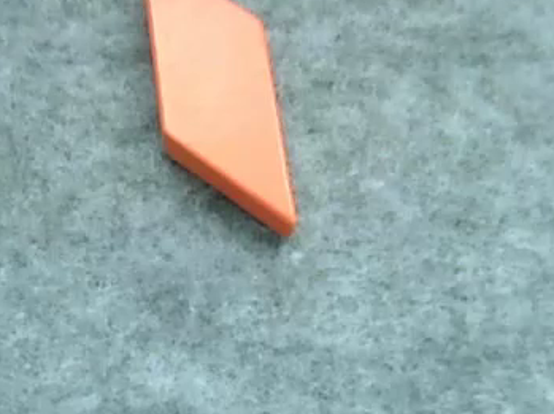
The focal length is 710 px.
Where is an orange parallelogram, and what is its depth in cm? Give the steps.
Location: (223, 130)
Opposite edges: (159, 100), (274, 81)
Apparent size = √((274 - 159)² + (100 - 81)²) = 117 px
Real size ≈ 2.5 cm
Distance from the camera = focal length × real size / apparent size = 710 × 2.5 / 117 = 15.2 cm
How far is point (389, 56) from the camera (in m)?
0.17
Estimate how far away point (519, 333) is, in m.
0.15
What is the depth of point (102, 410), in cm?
14.5
